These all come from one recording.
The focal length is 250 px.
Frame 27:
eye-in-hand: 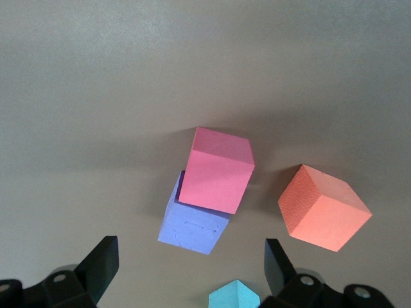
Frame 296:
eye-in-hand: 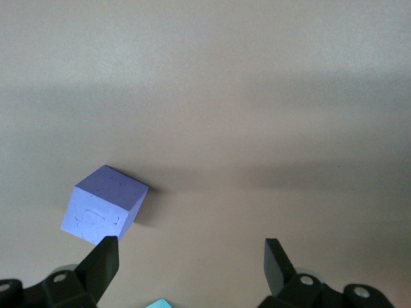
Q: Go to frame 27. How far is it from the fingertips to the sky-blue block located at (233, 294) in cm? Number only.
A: 26.6
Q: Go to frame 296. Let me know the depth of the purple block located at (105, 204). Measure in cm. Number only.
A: 24.9
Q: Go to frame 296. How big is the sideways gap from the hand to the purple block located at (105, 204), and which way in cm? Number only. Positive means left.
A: 9.3
